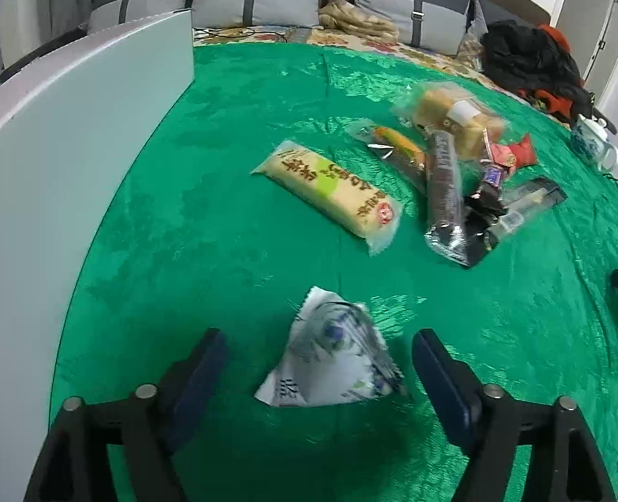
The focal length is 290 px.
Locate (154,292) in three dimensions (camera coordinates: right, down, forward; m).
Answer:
(-0.079, 0.021, 0.129)

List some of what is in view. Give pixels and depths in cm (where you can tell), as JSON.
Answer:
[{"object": "dark long bar", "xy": [444, 189], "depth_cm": 16.5}, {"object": "orange snack", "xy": [395, 144], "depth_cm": 19.9}, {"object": "white box wall", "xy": [59, 161]}, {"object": "yellow packet", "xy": [331, 191], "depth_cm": 16.1}, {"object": "bagged cake", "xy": [453, 114], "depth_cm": 19.8}, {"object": "white triangular snack packet", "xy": [331, 356], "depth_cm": 9.3}]

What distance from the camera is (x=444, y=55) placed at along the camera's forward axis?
0.97 meters

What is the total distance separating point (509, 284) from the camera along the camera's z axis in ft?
0.50

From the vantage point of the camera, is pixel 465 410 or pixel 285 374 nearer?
pixel 465 410

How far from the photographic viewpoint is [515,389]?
0.364 feet

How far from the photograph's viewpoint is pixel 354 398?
9.9cm

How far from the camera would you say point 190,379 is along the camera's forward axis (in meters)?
0.08

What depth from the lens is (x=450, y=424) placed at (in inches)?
2.67

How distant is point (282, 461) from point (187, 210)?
146 millimetres

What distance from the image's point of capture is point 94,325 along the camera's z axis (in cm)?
11.4

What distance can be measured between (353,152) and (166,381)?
0.661ft

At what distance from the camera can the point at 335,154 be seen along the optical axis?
0.686 ft

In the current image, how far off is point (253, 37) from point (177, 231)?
0.90 meters

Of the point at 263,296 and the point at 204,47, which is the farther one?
the point at 204,47

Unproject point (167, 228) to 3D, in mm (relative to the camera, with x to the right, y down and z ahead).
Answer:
(-84, -14, 154)

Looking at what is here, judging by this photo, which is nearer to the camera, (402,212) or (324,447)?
(324,447)

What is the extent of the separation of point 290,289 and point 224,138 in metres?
0.14
